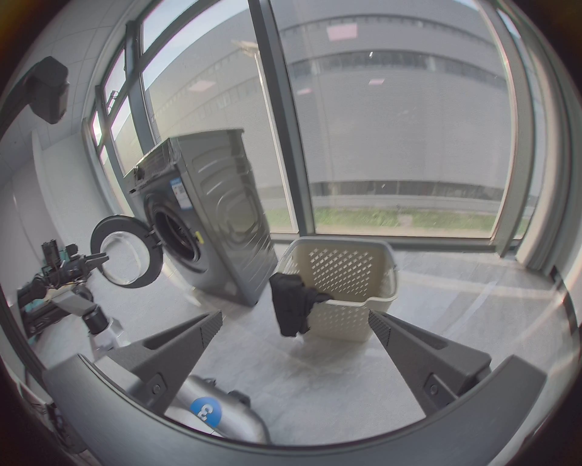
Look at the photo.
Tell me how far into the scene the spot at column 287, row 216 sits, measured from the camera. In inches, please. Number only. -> 45.3
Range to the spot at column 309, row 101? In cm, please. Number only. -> 68.5
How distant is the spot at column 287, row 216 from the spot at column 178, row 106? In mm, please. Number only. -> 1330
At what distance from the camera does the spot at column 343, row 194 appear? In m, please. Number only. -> 0.931
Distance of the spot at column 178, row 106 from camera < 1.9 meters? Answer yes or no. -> yes
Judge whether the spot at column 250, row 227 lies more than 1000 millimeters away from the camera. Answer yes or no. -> no
